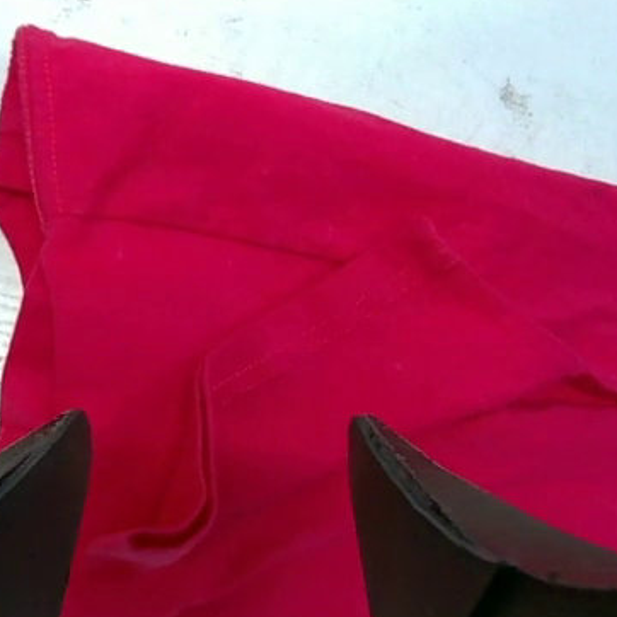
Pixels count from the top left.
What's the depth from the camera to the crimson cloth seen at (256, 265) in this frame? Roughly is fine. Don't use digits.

twenty-six centimetres

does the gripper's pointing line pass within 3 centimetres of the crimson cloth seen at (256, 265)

no

